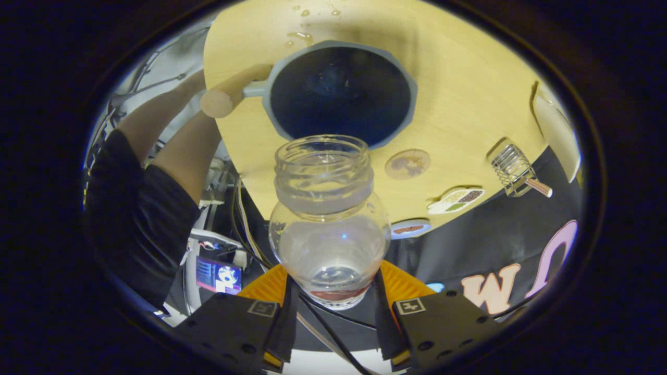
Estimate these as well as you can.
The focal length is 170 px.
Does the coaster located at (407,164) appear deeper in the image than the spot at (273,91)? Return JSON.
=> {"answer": true}
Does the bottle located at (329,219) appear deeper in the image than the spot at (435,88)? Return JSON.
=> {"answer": false}
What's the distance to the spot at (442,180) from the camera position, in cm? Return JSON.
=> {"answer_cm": 32.7}
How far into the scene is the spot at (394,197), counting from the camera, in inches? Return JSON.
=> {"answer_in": 15.3}
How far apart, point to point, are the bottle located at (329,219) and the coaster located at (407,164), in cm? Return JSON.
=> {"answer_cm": 25.3}
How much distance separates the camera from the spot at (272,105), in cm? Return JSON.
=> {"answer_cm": 7.6}
